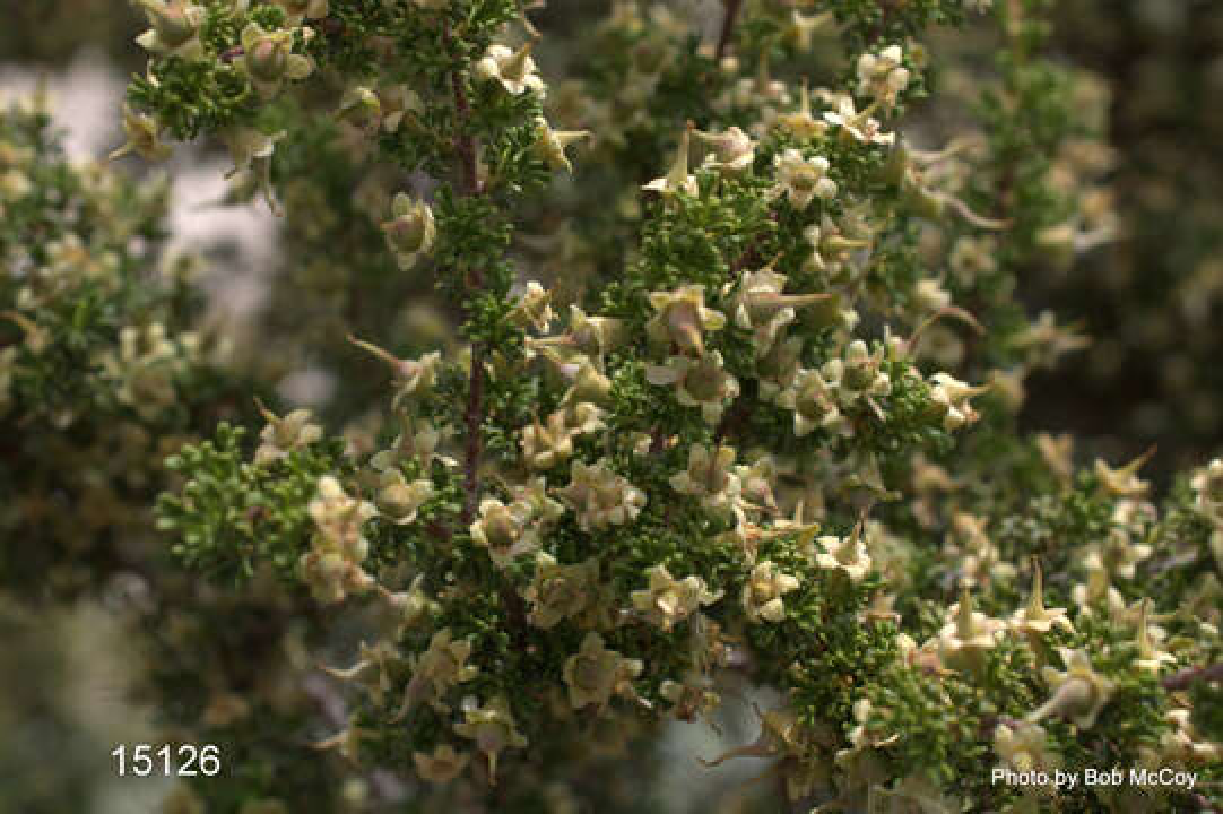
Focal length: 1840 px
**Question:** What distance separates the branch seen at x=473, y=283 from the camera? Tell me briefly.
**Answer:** The branch seen at x=473, y=283 has a depth from the camera of 24.9cm.

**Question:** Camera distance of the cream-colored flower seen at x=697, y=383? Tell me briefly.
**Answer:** The estimated depth of the cream-colored flower seen at x=697, y=383 from the camera is 23.1cm.

